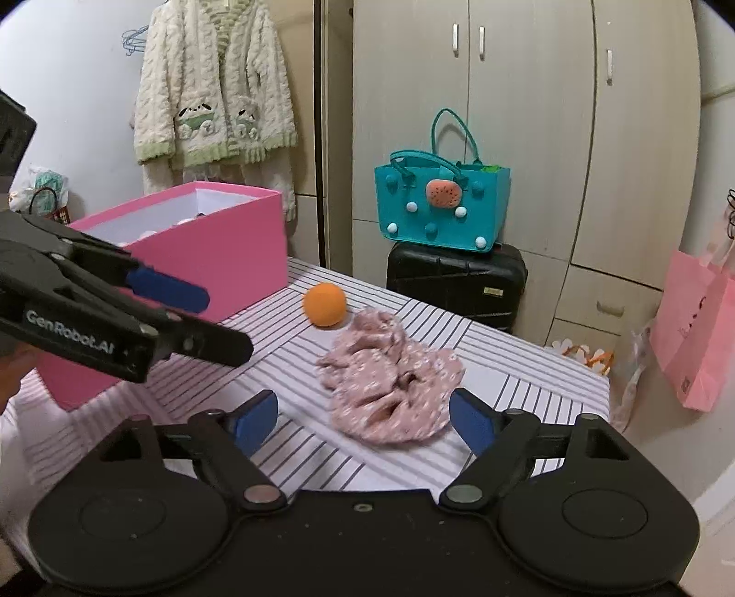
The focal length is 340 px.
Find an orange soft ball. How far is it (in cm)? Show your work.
Location: (325, 304)
Edge pixels: (321, 282), (328, 329)
Span in the image = √((328 - 321)² + (329 - 282)²) = 48 px
Actual span ≈ 4.5 cm
Depth = focal length · actual span / span in the image = 340 · 4.5 / 48 = 31.9 cm
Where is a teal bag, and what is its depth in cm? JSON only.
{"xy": [441, 207], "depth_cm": 74.7}
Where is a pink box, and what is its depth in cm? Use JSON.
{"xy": [221, 257], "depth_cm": 30.0}
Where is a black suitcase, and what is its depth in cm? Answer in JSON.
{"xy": [455, 280], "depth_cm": 80.7}
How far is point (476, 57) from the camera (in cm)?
68.2
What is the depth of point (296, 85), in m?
1.031
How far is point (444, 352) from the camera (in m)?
0.226
